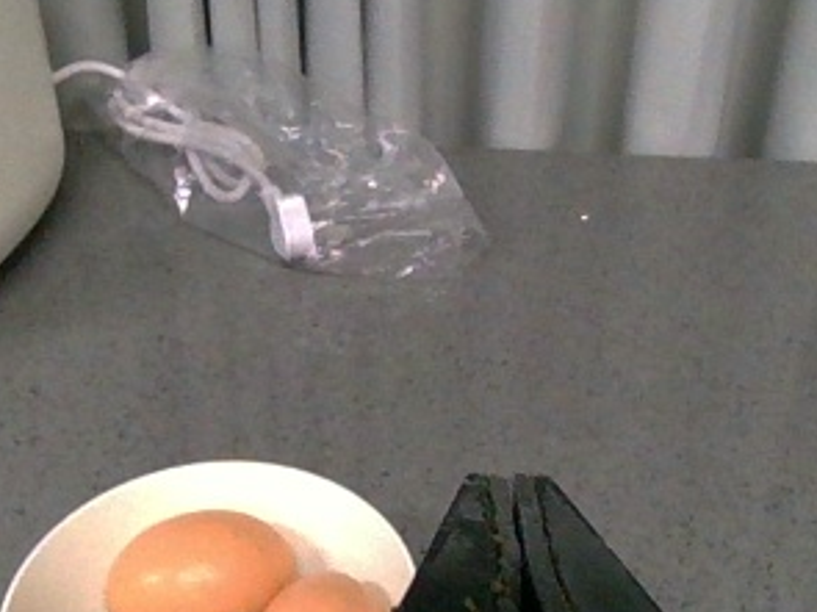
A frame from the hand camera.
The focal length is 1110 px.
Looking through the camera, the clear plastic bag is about 0.618m away.
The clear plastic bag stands 0.052m high.
